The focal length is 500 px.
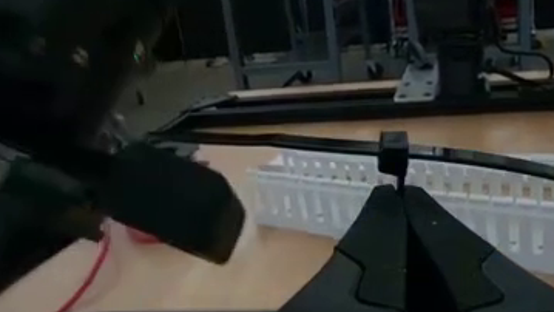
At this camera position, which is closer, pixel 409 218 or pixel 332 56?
pixel 409 218

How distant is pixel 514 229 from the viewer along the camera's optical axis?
0.29 metres

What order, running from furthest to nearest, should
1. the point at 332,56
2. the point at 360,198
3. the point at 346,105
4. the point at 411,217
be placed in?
1. the point at 332,56
2. the point at 346,105
3. the point at 360,198
4. the point at 411,217

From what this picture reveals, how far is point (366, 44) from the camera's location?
10.503 ft

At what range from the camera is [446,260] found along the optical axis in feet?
0.23

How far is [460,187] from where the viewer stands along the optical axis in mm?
359

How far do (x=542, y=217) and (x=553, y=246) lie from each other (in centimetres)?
2.0

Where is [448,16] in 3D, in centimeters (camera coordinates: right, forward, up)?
(18.9, 52.4, 15.4)

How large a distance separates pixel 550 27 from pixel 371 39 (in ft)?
4.34

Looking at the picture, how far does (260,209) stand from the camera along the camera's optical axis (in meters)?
0.41

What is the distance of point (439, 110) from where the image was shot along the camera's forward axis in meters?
0.57

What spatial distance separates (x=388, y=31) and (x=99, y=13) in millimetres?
3258

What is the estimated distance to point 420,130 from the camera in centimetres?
55.1

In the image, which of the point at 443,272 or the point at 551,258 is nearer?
the point at 443,272

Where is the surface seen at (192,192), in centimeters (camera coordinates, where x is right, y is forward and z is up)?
(-2.5, 16.3, -1.1)

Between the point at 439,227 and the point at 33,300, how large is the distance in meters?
0.37

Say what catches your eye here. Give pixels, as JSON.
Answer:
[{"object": "black ziptie", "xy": [545, 173]}]

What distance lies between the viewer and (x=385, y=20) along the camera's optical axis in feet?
10.50
